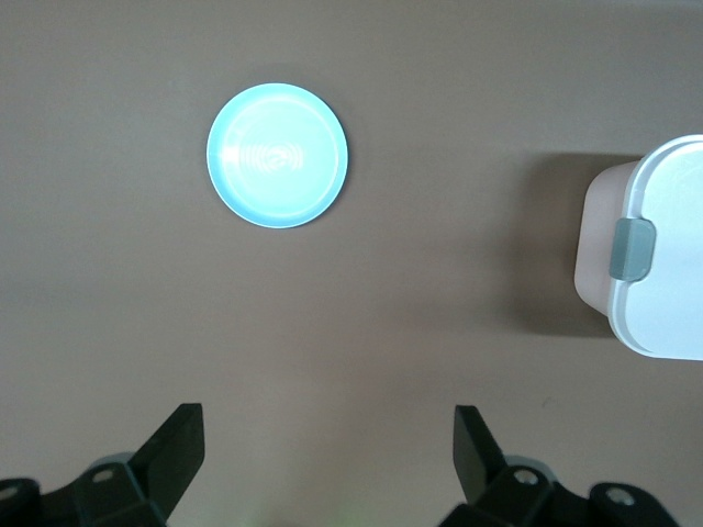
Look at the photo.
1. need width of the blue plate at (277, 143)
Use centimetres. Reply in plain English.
My estimate is 18.5 cm.
